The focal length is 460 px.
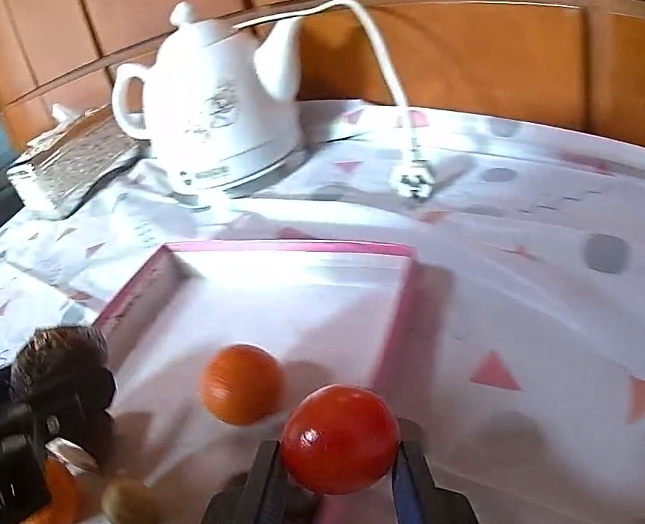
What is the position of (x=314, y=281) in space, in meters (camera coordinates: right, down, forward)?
(-0.005, 0.012, 0.285)

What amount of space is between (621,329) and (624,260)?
0.05 meters

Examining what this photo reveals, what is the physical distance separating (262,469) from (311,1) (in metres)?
0.48

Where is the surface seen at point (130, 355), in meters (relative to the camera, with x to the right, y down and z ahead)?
(-0.125, 0.057, 0.274)

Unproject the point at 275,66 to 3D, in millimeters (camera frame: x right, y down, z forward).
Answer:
(-43, -178, 388)

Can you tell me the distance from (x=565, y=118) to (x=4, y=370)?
0.45 meters

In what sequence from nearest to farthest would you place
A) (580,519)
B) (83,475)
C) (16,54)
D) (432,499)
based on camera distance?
(432,499) < (580,519) < (83,475) < (16,54)

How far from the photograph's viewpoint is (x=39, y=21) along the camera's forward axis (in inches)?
29.08

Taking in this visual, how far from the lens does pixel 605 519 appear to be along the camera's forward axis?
0.14 metres

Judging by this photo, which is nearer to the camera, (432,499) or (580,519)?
(432,499)

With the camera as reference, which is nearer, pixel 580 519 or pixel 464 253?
pixel 580 519

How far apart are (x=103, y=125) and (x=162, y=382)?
46.7cm

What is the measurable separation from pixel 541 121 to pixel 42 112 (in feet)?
3.65

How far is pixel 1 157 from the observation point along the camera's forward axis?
130.13 inches

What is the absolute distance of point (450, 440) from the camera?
0.600ft

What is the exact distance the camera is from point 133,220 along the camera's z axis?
0.44 m

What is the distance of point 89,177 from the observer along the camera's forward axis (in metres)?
0.57

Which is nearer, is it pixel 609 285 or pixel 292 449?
pixel 292 449

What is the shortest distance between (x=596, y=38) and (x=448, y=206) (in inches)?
8.16

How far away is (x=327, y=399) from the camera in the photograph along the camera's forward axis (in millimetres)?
110

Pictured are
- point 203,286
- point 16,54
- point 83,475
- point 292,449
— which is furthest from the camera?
point 16,54

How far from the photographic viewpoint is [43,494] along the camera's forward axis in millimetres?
88

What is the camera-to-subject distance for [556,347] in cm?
21.1
